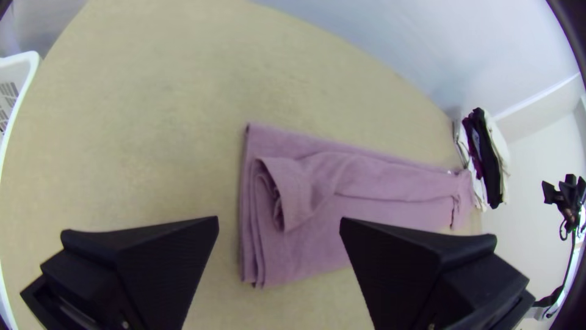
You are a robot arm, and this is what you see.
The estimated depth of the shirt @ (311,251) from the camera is 17.7 centimeters.
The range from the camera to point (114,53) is 13.9 centimeters.
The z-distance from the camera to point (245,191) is 16.5 centimeters.
